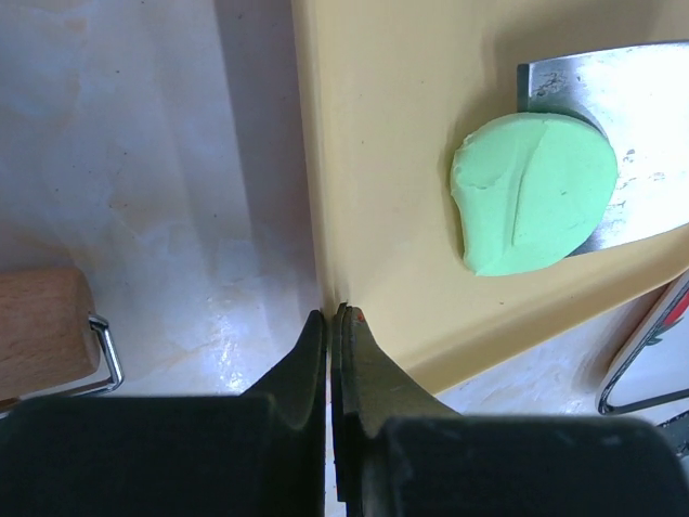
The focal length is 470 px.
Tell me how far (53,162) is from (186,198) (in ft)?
0.106

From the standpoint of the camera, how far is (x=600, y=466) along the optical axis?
3.2 cm

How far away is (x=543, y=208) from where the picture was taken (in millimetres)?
147

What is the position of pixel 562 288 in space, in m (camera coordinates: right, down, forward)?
(0.101, 0.014, 0.217)

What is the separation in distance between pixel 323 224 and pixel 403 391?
0.210 ft

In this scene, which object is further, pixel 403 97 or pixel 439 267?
pixel 439 267

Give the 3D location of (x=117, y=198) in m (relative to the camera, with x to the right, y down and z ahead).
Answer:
(-0.059, -0.015, 0.120)

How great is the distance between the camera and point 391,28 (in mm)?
118

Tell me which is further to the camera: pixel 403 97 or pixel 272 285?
pixel 272 285

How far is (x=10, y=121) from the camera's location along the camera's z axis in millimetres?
101

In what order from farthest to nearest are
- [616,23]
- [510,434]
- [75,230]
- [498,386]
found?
[498,386]
[616,23]
[75,230]
[510,434]

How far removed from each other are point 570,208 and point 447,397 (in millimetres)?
136

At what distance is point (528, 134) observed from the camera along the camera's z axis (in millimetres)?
131

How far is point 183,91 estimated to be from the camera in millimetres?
112

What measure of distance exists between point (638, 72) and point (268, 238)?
4.41 inches

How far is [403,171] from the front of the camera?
0.463 feet

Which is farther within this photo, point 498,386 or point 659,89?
point 498,386

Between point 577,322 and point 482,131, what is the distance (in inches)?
5.03

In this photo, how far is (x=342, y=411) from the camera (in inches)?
3.11

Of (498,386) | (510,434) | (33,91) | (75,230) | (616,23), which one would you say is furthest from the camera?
(498,386)

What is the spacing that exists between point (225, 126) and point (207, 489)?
105 mm

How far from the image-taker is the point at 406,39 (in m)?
0.121

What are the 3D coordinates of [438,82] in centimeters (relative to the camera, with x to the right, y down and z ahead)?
(2.6, -4.9, 13.0)
